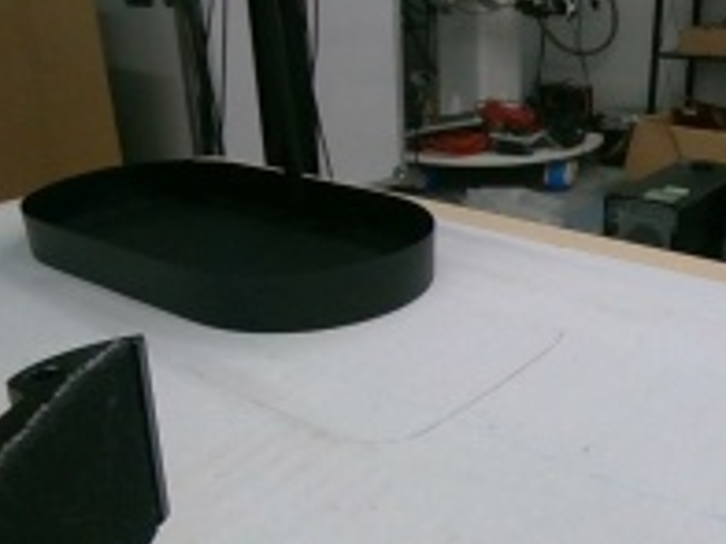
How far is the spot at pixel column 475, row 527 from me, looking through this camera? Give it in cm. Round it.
I'd estimate 25 centimeters.
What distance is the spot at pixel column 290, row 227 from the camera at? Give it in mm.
Looks like 555 millimeters.
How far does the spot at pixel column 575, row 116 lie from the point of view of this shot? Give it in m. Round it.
About 3.17 meters from the camera.
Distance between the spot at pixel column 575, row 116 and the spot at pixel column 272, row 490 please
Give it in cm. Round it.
Roughly 310 centimeters in a straight line.
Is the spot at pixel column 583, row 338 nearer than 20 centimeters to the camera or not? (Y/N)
N
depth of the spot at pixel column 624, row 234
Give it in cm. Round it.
Roughly 161 centimeters from the viewpoint.
